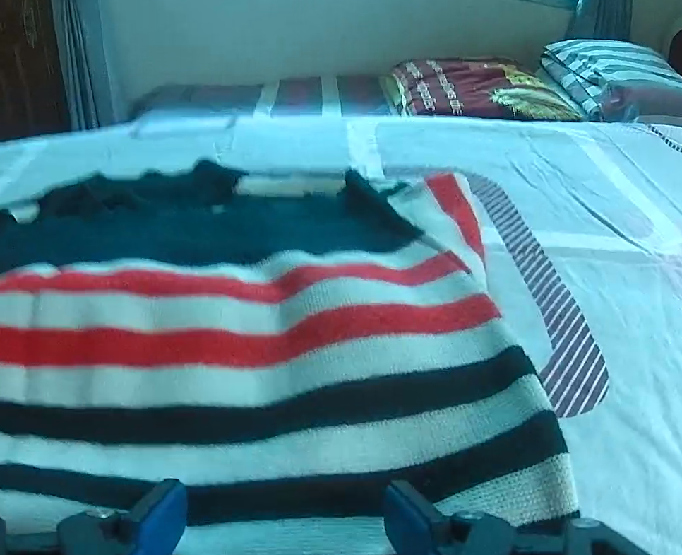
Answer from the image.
Could you estimate how far the point at x=133, y=246 is from the camera?
A) 282 millimetres
B) 1327 millimetres
C) 612 millimetres
D) 130 millimetres
Answer: A)
Of the point at x=97, y=59 and the point at x=431, y=367, which lies nearer to the camera?
A) the point at x=431, y=367
B) the point at x=97, y=59
Answer: A)
The point at x=217, y=307: how much farther than the point at x=86, y=467?
A) 50 millimetres
B) 29 millimetres
C) 17 millimetres
D) 87 millimetres
Answer: A)
The point at x=349, y=48 — depth?
A) 672 millimetres
B) 414 millimetres
C) 1092 millimetres
D) 1774 millimetres
Answer: D)
depth from camera for the point at x=411, y=534
A) 105 millimetres
B) 174 millimetres
Answer: A)
